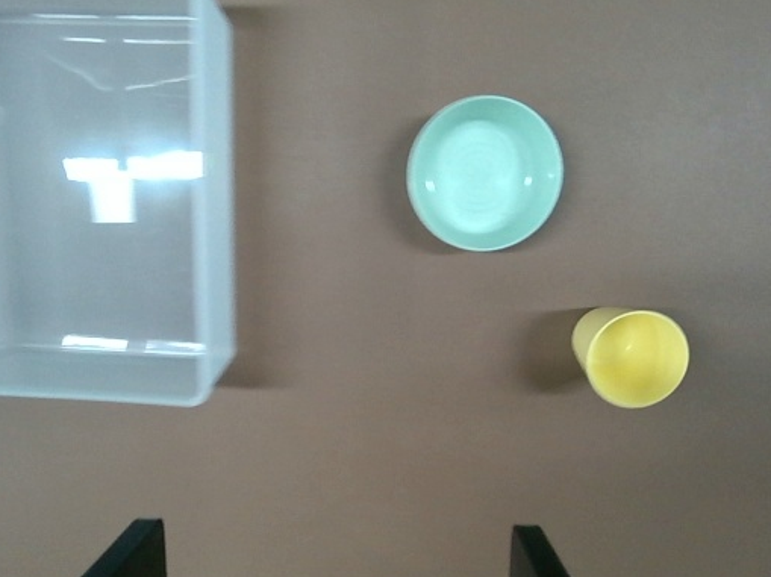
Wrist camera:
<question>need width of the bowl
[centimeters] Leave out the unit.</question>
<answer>12.5</answer>
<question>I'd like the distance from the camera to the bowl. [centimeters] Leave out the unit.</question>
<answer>50.1</answer>
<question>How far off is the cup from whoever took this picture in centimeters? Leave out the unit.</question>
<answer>49.1</answer>
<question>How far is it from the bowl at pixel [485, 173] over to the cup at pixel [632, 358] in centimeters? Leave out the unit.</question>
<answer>19.9</answer>
